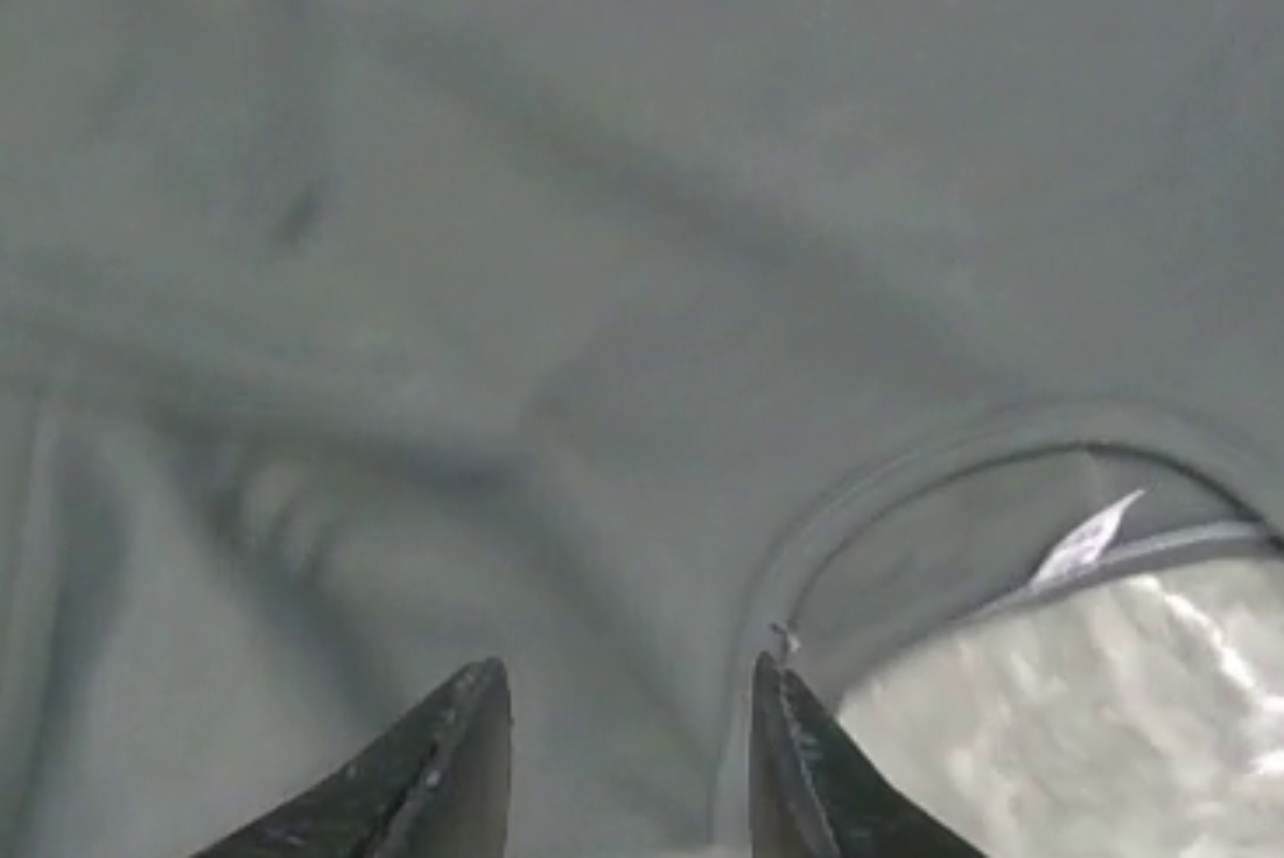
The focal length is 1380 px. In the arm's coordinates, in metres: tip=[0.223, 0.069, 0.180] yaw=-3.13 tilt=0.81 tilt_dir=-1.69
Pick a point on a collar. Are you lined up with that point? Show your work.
Collar: at (998, 520)
Where the gripper would land if lowered straight down: (557, 556)
Gap right in the picture ~ 0.109 m
Gap up in the picture ~ 0.008 m
Picture right, in the arm's axes = (cos(yaw), sin(yaw)) = (cos(-3.13), sin(-3.13)) = (-1.000, -0.012)
Picture up, in the arm's axes = (-sin(yaw), cos(yaw)) = (0.012, -1.000)
Move = gap right * picture right + gap up * picture up = 0.109 * (-1.000, -0.012) + 0.008 * (0.012, -1.000) = (-0.109, -0.009) m
New position = tip + move = (0.223, 0.069) + (-0.109, -0.009) = (0.114, 0.060) m
Distance to move = sqrt((-0.109)**2 + (-0.009)**2) = 0.109 m
Lined up (within 0.02 m)? 0.109 >= 0.02, so no
